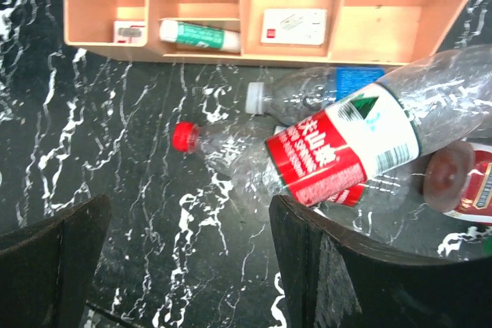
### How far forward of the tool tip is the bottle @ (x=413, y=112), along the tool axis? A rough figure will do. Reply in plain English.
The along-axis distance from the fingertips to the bottle @ (x=413, y=112) works out to 68 mm.

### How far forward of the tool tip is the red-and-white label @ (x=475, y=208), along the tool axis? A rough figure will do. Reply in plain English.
The along-axis distance from the fingertips to the red-and-white label @ (x=475, y=208) works out to 40 mm.

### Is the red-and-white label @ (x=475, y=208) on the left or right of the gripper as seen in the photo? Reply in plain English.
The lateral correction needed for the red-and-white label @ (x=475, y=208) is to the right.

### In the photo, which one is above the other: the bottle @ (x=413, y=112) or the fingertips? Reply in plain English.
In the photo, the bottle @ (x=413, y=112) is above the fingertips.

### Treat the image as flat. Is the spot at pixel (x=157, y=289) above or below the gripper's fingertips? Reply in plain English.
In the image, the spot at pixel (x=157, y=289) is below the gripper's fingertips.

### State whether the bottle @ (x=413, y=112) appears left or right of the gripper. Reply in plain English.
In the photo, the bottle @ (x=413, y=112) is found to the right of the gripper.

